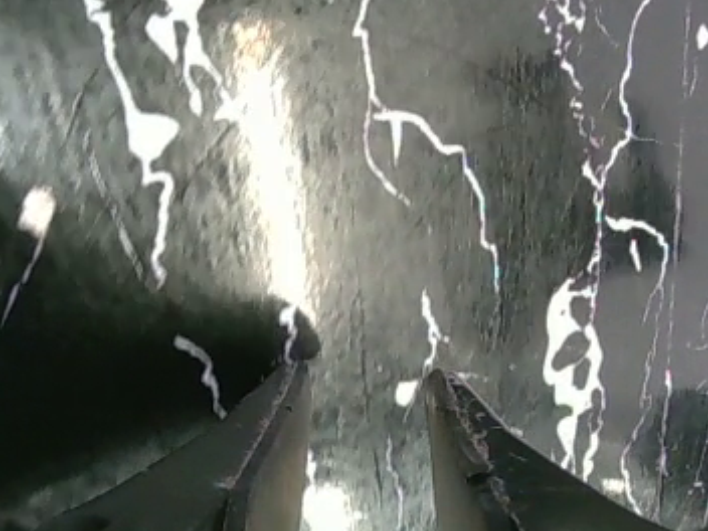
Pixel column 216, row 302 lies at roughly 13.9 cm from the camera.
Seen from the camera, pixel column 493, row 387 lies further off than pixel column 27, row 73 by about 8.3 cm.
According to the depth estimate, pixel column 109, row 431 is 13.1 cm from the camera.
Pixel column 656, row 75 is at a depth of 21.1 cm.
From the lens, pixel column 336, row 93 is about 14.6 cm away.
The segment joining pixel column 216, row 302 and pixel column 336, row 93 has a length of 4.4 cm.
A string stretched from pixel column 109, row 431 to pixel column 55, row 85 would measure 5.6 cm.
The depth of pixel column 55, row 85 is 11.5 cm.
